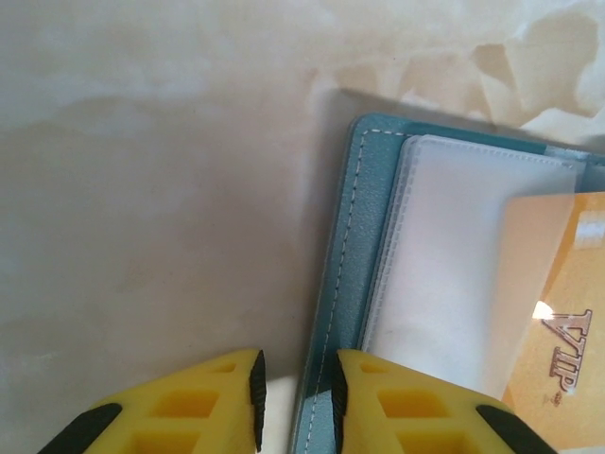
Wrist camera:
What planar nudge makes the fingers point straight at the open wallet seen at x=354, y=266? I need it in mm. No need to be exact.
Right by 13 mm, up by 27 mm.

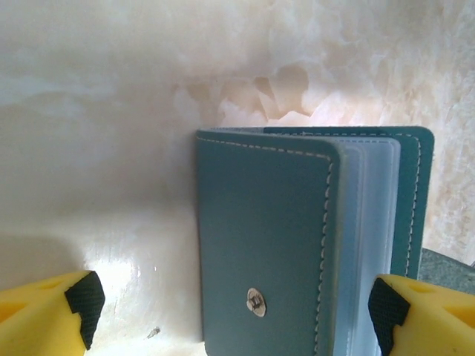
What planar nudge makes the fingers point straight at the metal snap seen at x=255, y=301? I need it in mm. No need to be exact.
Right by 7 mm, down by 8 mm.

